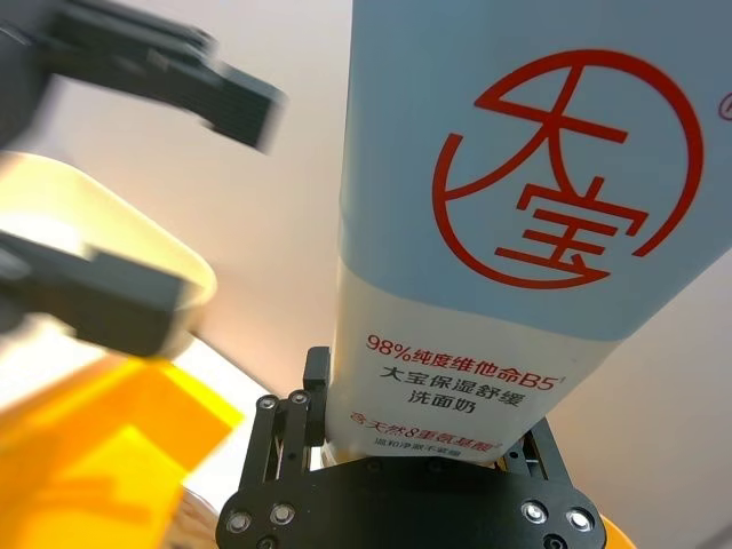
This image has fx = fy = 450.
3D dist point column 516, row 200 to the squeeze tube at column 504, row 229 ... 0.5 cm
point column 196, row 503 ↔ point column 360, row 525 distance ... 16.2 cm
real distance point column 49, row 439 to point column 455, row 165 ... 30.0 cm
